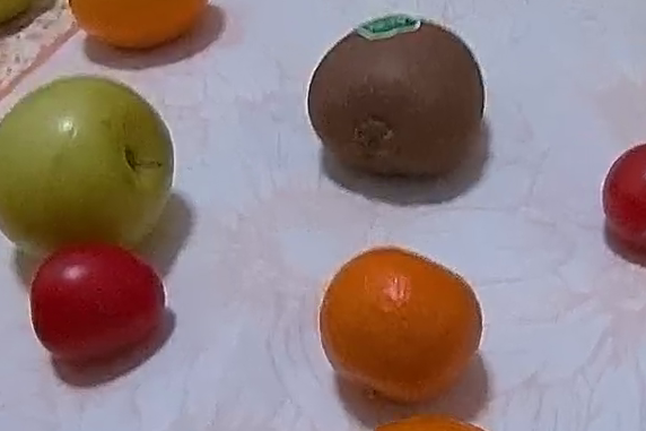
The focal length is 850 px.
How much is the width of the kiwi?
It's about 5.2 centimeters across.
